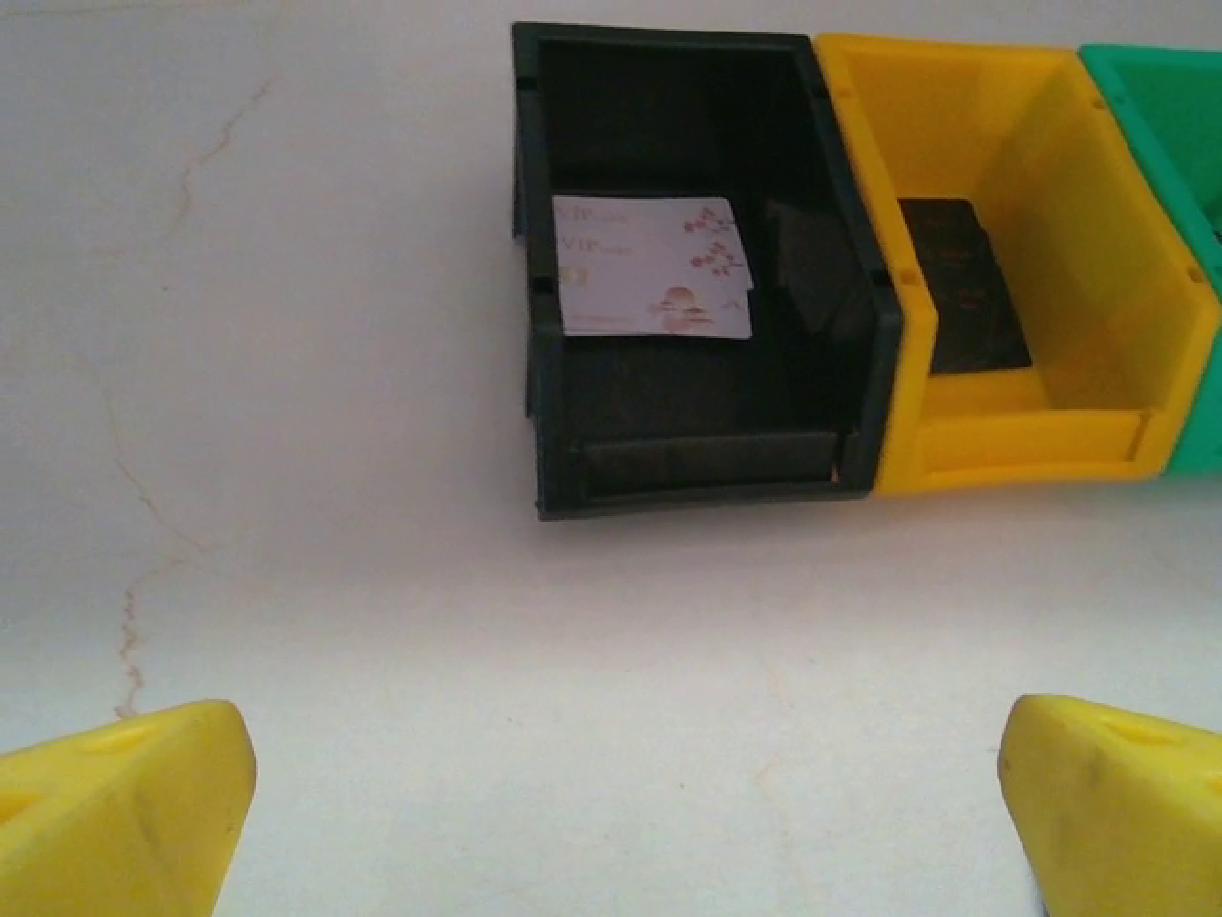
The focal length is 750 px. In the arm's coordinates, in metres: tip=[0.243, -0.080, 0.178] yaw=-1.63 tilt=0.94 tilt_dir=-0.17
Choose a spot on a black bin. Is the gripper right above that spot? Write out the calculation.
Black bin: at (692, 455)
Where the gripper would land: (548, 804)
Offset right in the image ~ 0.042 m
Offset up in the image ~ 0.105 m
Image right, in the arm's axes = (cos(yaw), sin(yaw)) = (cos(-1.63), sin(-1.63)) = (-0.059, -0.998)
Image up, in the arm's axes = (-sin(yaw), cos(yaw)) = (0.998, -0.059)
Move = offset right * image right + offset up * image up = 0.042 * (-0.059, -0.998) + 0.105 * (0.998, -0.059) = (0.102, -0.048) m
New position = tip + move = (0.243, -0.080) + (0.102, -0.048) = (0.345, -0.128) m
Length of the move = sqrt(0.102**2 + (-0.048)**2) = 0.113 m
Lined up (within 0.02 m)? 0.113 >= 0.02, so no
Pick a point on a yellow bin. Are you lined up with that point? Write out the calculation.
Yellow bin: at (1012, 440)
Where the gripper would land: (548, 804)
Offset right in the image ~ 0.161 m
Offset up in the image ~ 0.118 m
Image right, in the arm's axes = (cos(yaw), sin(yaw)) = (cos(-1.63), sin(-1.63)) = (-0.059, -0.998)
Image up, in the arm's axes = (-sin(yaw), cos(yaw)) = (0.998, -0.059)
Move = offset right * image right + offset up * image up = 0.161 * (-0.059, -0.998) + 0.118 * (0.998, -0.059) = (0.108, -0.168) m
New position = tip + move = (0.243, -0.080) + (0.108, -0.168) = (0.351, -0.248) m
Length of the move = sqrt(0.108**2 + (-0.168)**2) = 0.200 m
Lined up (within 0.02 m)? 0.200 >= 0.02, so no
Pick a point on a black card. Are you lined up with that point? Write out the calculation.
Black card: at (961, 287)
Where the gripper would land: (548, 804)
Offset right in the image ~ 0.181 m
Offset up in the image ~ 0.215 m
Image right, in the arm's axes = (cos(yaw), sin(yaw)) = (cos(-1.63), sin(-1.63)) = (-0.059, -0.998)
Image up, in the arm's axes = (-sin(yaw), cos(yaw)) = (0.998, -0.059)
Move = offset right * image right + offset up * image up = 0.181 * (-0.059, -0.998) + 0.215 * (0.998, -0.059) = (0.204, -0.193) m
New position = tip + move = (0.243, -0.080) + (0.204, -0.193) = (0.447, -0.273) m
Length of the move = sqrt(0.204**2 + (-0.193)**2) = 0.281 m
Lined up (within 0.02 m)? 0.281 >= 0.02, so no
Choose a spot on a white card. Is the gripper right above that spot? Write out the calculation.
White card: at (652, 291)
Where the gripper would land: (548, 804)
Offset right in the image ~ 0.036 m
Offset up in the image ~ 0.198 m
Image right, in the arm's axes = (cos(yaw), sin(yaw)) = (cos(-1.63), sin(-1.63)) = (-0.059, -0.998)
Image up, in the arm's axes = (-sin(yaw), cos(yaw)) = (0.998, -0.059)
Move = offset right * image right + offset up * image up = 0.036 * (-0.059, -0.998) + 0.198 * (0.998, -0.059) = (0.195, -0.048) m
New position = tip + move = (0.243, -0.080) + (0.195, -0.048) = (0.438, -0.128) m
Length of the move = sqrt(0.195**2 + (-0.048)**2) = 0.201 m
Lined up (within 0.02 m)? 0.201 >= 0.02, so no
